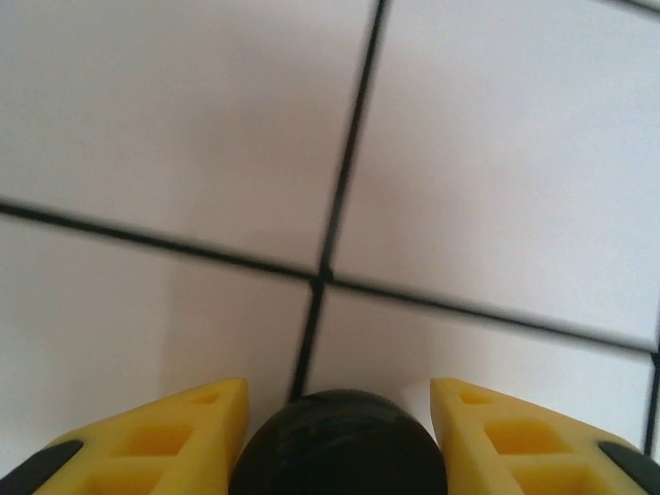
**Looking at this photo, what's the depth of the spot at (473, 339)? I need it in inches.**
Roughly 4.2 in.

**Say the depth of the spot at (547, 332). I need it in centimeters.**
Roughly 10.9 cm.

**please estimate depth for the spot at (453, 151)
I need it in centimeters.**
Roughly 10.8 cm.

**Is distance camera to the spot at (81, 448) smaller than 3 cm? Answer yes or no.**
No.

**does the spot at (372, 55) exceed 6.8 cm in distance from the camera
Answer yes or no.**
Yes.

